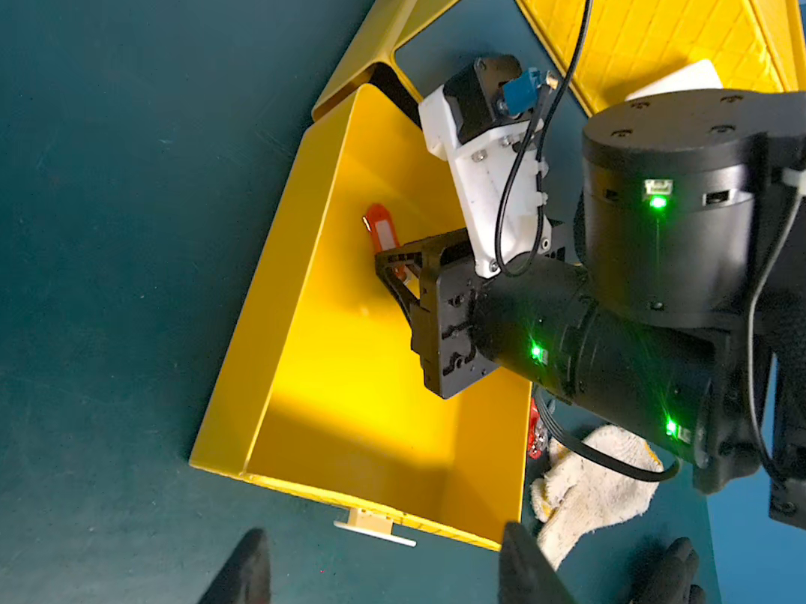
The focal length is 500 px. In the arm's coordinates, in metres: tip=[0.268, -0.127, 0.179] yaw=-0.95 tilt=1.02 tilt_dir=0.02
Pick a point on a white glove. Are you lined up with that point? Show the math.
White glove: pixel (583, 497)
Spot straight below the gripper: (122, 459)
Offset right in the picture ~ 0.356 m
Offset up in the picture ~ -0.048 m
Picture right, in the arm's axes = (cos(yaw), sin(yaw)) = (cos(-0.95), sin(-0.95)) = (0.582, -0.813)
Picture up, in the arm's axes = (-sin(yaw), cos(yaw)) = (0.813, 0.582)
Move = offset right * picture right + offset up * picture up = 0.356 * (0.582, -0.813) + (-0.048) * (0.813, 0.582) = (0.168, -0.317) m
Target = tip + move = (0.268, -0.127) + (0.168, -0.317) = (0.436, -0.444) m
Distance to move = sqrt(0.168**2 + (-0.317)**2) = 0.359 m
Lined up (within 0.02 m)? 0.359 >= 0.02, so no
